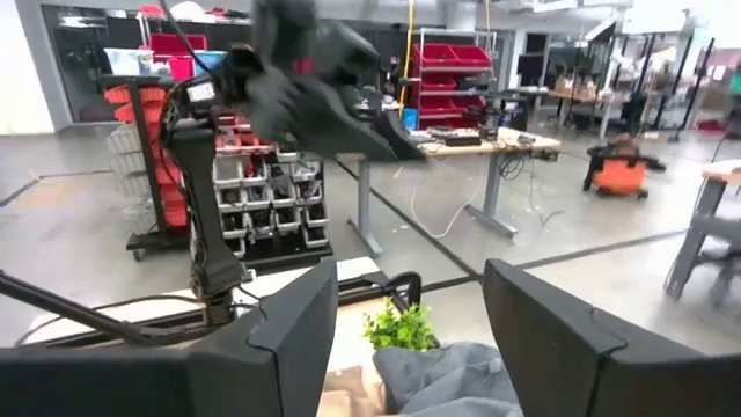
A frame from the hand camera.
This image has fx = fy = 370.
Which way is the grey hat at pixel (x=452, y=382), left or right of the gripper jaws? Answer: right
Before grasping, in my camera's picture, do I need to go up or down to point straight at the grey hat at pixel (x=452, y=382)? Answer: down
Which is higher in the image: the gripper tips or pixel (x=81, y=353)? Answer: the gripper tips
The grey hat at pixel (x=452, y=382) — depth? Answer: 43.9 centimeters
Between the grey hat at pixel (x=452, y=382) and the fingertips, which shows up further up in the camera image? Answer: the fingertips
